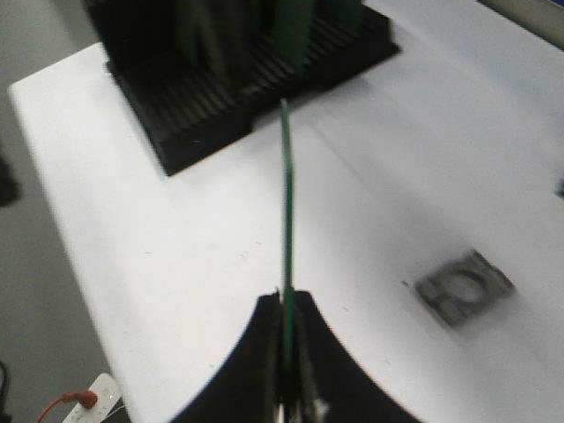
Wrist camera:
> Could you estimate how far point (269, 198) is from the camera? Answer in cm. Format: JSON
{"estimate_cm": 40}
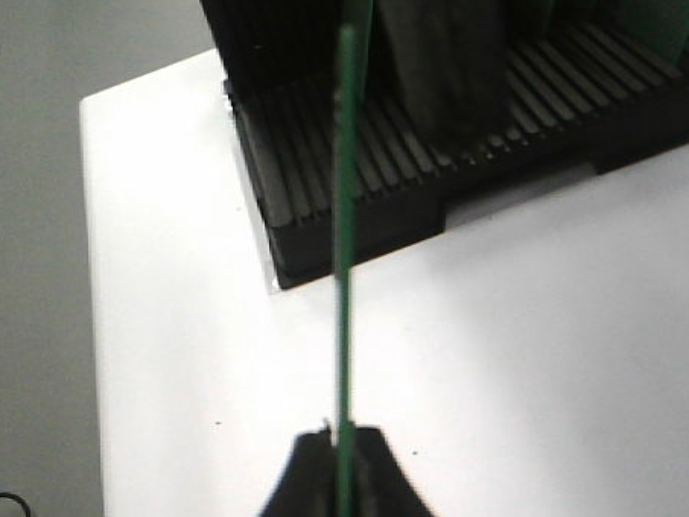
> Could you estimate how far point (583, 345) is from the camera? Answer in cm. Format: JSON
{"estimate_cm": 34}
